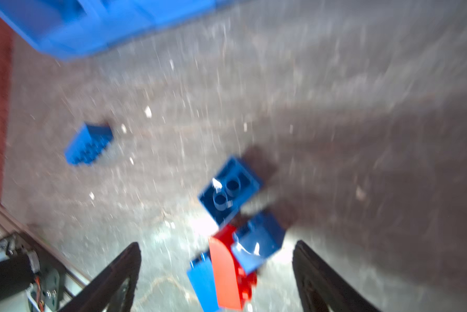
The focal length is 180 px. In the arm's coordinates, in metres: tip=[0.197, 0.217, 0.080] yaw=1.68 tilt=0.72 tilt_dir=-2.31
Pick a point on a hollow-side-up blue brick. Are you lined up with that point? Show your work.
Hollow-side-up blue brick: at (229, 190)
Spot straight below the gripper: (241, 227)
Gap right in the image ≈ -0.011 m
Gap up in the image ≈ 0.024 m
Image right, in the arm's axes = (cos(yaw), sin(yaw)) = (cos(1.68), sin(1.68)) = (-0.109, 0.994)
Image up, in the arm's axes = (-sin(yaw), cos(yaw)) = (-0.994, -0.109)
Move = gap right × image right + gap up × image up = -0.011 × (-0.109, 0.994) + 0.024 × (-0.994, -0.109) = (-0.023, -0.014) m
Target = tip + move = (0.197, 0.217) + (-0.023, -0.014) = (0.174, 0.203) m
Distance to move = √((-0.023)² + (-0.014)²) = 0.027 m
Lined up (within 0.02 m)? 0.027 ≥ 0.02, so no
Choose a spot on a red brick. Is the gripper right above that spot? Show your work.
Red brick: at (225, 272)
Spot straight below the gripper: (241, 227)
Gap right in the image ≈ -0.011 m
Gap up in the image ≈ -0.031 m
Image right, in the arm's axes = (cos(yaw), sin(yaw)) = (cos(1.68), sin(1.68)) = (-0.109, 0.994)
Image up, in the arm's axes = (-sin(yaw), cos(yaw)) = (-0.994, -0.109)
Move = gap right × image right + gap up × image up = -0.011 × (-0.109, 0.994) + (-0.031) × (-0.994, -0.109) = (0.032, -0.008) m
Target = tip + move = (0.197, 0.217) + (0.032, -0.008) = (0.229, 0.209) m
Distance to move = √(0.032² + (-0.008)²) = 0.033 m
Lined up (within 0.02 m)? 0.033 ≥ 0.02, so no
